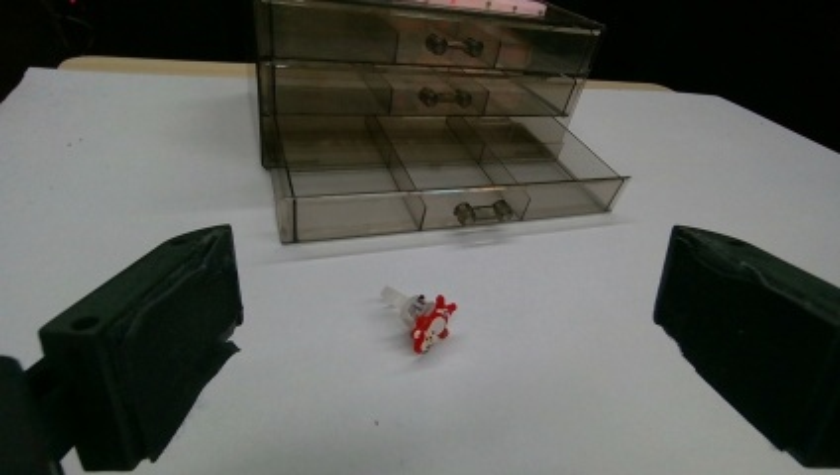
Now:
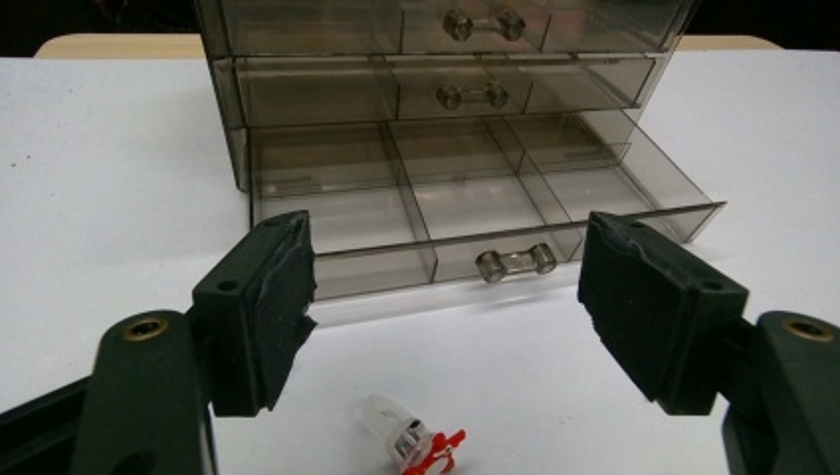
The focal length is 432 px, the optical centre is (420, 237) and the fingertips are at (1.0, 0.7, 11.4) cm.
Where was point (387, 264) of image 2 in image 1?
[385, 214]
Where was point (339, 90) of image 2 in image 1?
[349, 88]
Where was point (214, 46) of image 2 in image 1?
[262, 48]
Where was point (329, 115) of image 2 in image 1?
[340, 107]
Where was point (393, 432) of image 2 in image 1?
[406, 303]
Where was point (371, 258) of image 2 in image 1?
[374, 205]
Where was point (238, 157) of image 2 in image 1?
[267, 139]
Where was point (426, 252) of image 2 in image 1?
[415, 203]
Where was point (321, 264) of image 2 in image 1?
[334, 208]
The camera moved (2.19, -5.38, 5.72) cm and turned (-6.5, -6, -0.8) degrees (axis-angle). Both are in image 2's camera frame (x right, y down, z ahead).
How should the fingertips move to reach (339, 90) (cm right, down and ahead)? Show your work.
Match in image 1: (349, 88)
Lens distortion: small
Without the rotation = (349, 88) rotated by (6.5, 6, 0.8) degrees = (395, 32)
Parallax in y = 32 - 90 = -58 px
Pixels from centre = 32 - 237 = -205 px
Depth = (focal length · move down - pixels from centre · move ahead) / parallax = (432 · (-5.38) - (-205) · 5.72) / (-58) = (-2324.16 - (-1172.6)) / (-58) = -1151.56 / (-58) = 19.9 cm
Right of the camera = (x - centre x) · depth / focal length = (339 - 420) · 19.9 / 432 = -3.7 cm
Down from the camera = (y - centre y) · depth / focal length = (90 - 237) · 19.9 / 432 = -6.8 cm
From the fingertips = (right, down, depth) - fingertips = (-3.7, -6.8, 19.9) - (1.0, 0.7, 11.4) = (-4.7, -7.5, 8.5) cm
Between the fingers? no
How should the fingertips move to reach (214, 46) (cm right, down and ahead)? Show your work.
Match in image 1: (262, 48)
Lens distortion: small
Without the rotation = (262, 48) rotated by (6.5, 6, 0.8) degrees = (307, -8)
Parallax in x = 307 - 214 = 93 px
Pixels from centre = 307 - 420 = -113 px
Depth = (focal length · move right - pixels from centre · move ahead) / parallax = (432 · 2.19 - (-113) · 5.72) / 93 = (946.08 - (-646.36)) / 93 = 1592.44 / 93 = 17.1 cm
Right of the camera = (x - centre x) · depth / focal length = (214 - 420) · 17.1 / 432 = -8.2 cm
Down from the camera = (y - centre y) · depth / focal length = (46 - 237) · 17.1 / 432 = -7.6 cm
From the fingertips = (right, down, depth) - fingertips = (-8.2, -7.6, 17.1) - (1.0, 0.7, 11.4) = (-9.2, -8.3, 5.7) cm
Between the fingers? no
